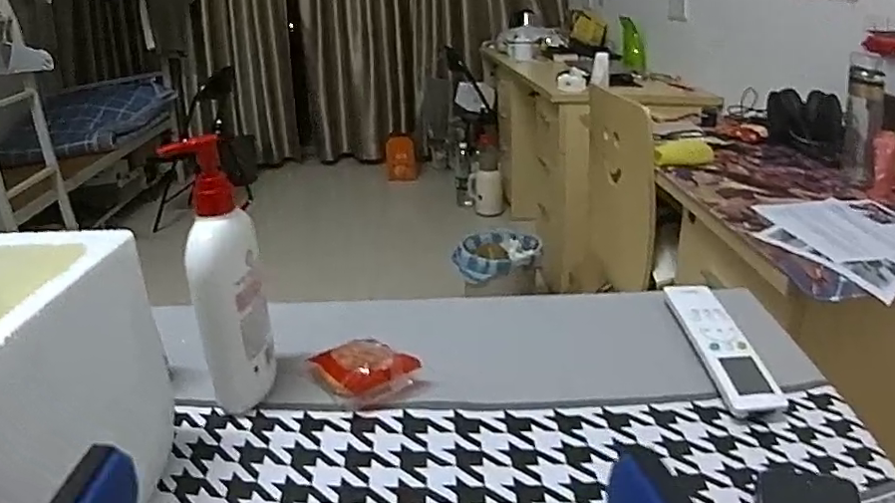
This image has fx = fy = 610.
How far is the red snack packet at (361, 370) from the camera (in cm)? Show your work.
Physical size: about 6.7 cm
Opposite edges: (323, 384), (408, 354)
Size in the image = sqrt((408 - 323)^2 + (384 - 354)^2) = 90 px
Distance from the camera = focal length * physical size / size in the image = 610 * 6.7 / 90 = 45.4 cm
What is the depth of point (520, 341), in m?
0.51
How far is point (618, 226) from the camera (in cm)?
117.2
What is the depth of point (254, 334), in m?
0.43
